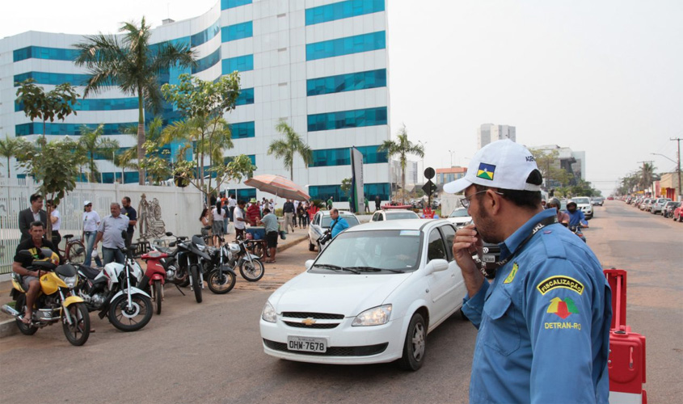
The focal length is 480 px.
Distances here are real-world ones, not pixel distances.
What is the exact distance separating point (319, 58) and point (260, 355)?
160 feet

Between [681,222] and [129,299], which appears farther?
[681,222]

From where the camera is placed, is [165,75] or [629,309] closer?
[629,309]

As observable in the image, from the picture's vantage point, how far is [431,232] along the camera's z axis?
6730mm

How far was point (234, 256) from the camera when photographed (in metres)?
11.6

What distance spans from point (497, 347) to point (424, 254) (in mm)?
4669

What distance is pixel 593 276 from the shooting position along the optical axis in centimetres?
142

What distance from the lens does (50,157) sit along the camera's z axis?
8070mm

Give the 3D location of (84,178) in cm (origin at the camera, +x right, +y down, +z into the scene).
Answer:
(-2861, -256, 5391)

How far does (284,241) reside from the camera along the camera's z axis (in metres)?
21.1

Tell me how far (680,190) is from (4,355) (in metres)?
75.9

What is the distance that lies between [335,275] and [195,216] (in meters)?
16.7

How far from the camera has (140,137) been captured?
25.0 m

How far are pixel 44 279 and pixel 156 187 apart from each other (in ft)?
38.7

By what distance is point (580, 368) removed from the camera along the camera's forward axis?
1.25 metres

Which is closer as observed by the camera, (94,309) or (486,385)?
(486,385)

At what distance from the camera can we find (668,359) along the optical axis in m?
5.50

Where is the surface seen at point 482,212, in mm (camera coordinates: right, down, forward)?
(511, 37, 1759)

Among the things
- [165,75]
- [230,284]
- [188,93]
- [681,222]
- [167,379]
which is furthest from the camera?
[165,75]

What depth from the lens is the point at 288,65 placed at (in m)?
53.1

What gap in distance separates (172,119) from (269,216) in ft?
176

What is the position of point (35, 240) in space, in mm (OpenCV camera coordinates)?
(-4598, 578, 7289)

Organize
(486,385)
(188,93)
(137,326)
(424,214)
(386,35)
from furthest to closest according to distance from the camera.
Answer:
1. (386,35)
2. (424,214)
3. (188,93)
4. (137,326)
5. (486,385)
